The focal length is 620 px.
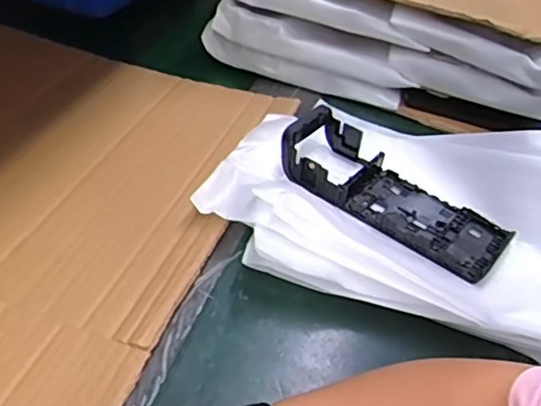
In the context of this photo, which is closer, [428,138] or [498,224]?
[498,224]

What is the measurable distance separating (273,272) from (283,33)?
357 mm

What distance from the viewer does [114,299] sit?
46.9 cm

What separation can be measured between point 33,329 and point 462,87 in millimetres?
543

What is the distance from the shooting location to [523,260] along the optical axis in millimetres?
549

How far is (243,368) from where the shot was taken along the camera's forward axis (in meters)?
0.446

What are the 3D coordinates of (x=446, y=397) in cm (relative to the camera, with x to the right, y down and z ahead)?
(10.3, 11.4, 36.6)

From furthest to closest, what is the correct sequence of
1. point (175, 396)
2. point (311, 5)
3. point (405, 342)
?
point (311, 5) > point (405, 342) > point (175, 396)

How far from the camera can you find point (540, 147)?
55.5cm

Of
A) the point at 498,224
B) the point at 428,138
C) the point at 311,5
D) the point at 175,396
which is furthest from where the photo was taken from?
the point at 311,5

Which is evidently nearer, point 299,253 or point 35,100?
point 299,253

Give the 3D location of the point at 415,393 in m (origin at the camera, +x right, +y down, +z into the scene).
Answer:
(0.085, 0.112, 0.367)

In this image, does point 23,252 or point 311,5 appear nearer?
point 23,252

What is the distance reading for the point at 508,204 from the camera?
565 mm

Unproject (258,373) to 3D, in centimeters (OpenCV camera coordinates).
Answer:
(-0.8, 12.2, 44.5)

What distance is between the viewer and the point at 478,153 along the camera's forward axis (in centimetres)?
59.2

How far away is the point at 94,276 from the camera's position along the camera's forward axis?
48.7 centimetres

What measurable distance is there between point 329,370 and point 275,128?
28.9 centimetres

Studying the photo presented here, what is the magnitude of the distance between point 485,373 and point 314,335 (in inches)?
5.27

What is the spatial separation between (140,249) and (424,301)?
23.1cm

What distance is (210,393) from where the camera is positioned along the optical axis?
425mm

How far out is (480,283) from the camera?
52.3 cm

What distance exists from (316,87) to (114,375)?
1.570 feet
